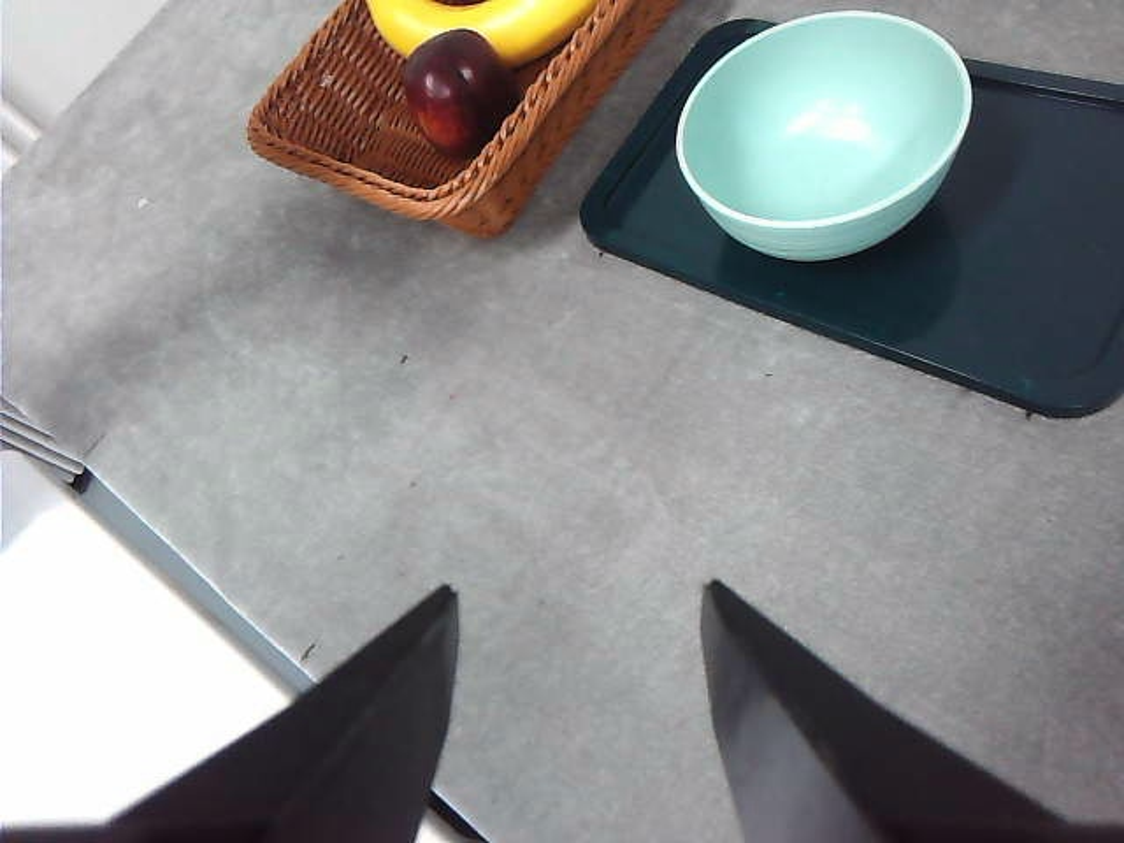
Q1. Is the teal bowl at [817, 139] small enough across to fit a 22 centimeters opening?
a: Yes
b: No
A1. a

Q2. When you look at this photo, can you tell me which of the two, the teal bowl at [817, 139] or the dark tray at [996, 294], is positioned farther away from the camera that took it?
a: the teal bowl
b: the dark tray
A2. a

